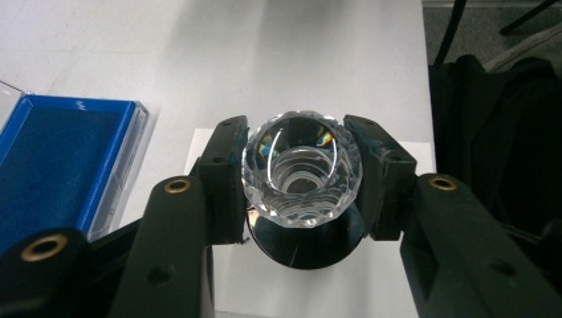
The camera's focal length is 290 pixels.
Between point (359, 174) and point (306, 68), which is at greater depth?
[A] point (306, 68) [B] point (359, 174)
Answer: A
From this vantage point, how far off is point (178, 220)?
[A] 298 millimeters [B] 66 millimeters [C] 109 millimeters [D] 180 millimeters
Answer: B
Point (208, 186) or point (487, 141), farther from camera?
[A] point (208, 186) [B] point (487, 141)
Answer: B
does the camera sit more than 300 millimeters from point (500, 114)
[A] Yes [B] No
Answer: B
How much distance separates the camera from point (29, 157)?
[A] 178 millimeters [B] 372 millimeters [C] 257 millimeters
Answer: A
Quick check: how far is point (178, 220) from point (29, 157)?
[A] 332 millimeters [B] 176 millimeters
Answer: B
